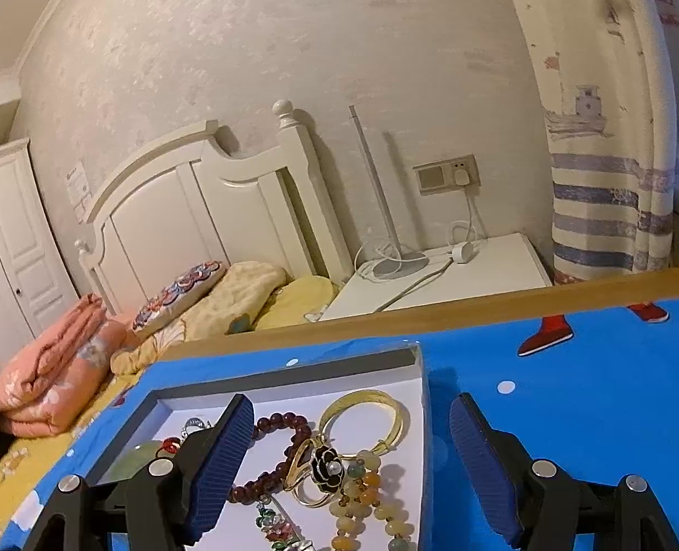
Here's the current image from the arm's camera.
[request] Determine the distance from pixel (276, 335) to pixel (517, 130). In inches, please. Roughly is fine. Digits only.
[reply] 32
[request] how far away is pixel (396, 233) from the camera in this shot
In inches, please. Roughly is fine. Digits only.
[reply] 40
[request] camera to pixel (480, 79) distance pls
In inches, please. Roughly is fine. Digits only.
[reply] 30
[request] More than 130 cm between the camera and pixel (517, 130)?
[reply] No.
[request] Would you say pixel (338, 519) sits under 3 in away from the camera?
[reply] No.
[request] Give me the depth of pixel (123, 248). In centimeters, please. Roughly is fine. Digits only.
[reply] 142
